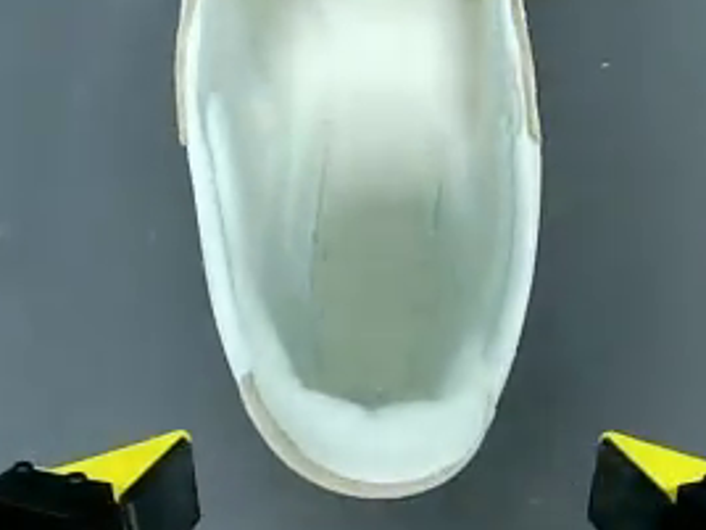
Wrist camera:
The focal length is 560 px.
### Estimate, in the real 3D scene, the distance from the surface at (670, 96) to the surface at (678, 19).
0.040m

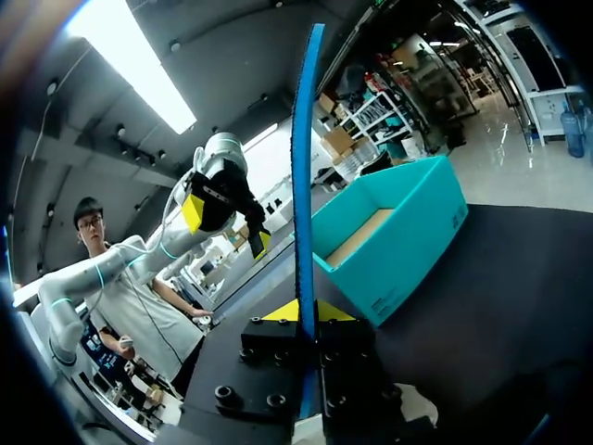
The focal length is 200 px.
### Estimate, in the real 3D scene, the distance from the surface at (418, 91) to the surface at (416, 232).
3.372m

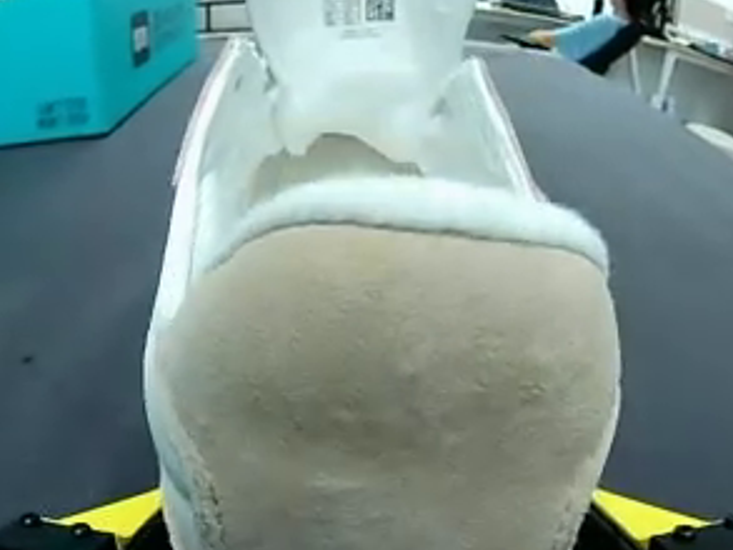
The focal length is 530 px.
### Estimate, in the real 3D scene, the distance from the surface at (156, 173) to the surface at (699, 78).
3.655m

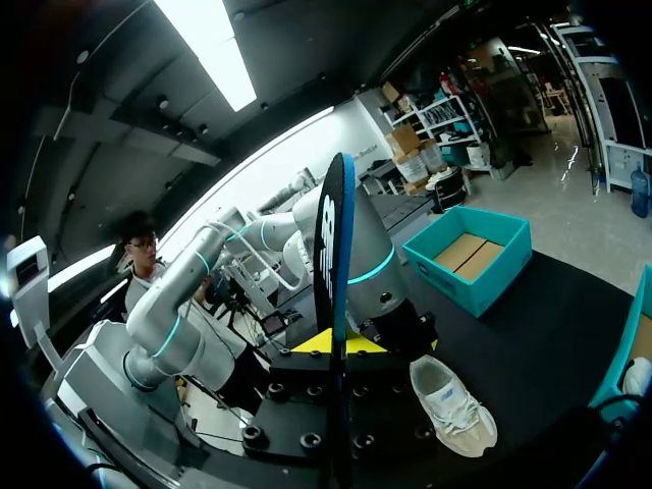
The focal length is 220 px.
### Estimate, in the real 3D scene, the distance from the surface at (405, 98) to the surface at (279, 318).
4.354m

